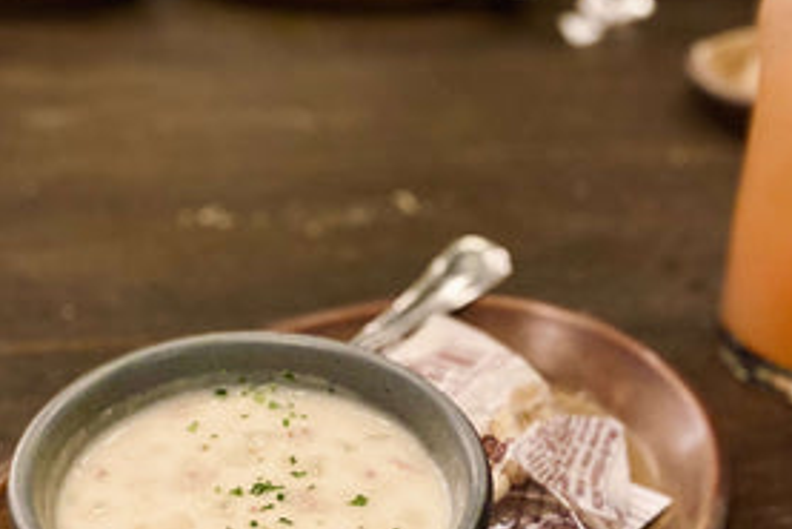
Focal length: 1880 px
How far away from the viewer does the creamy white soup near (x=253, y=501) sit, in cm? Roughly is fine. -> 49
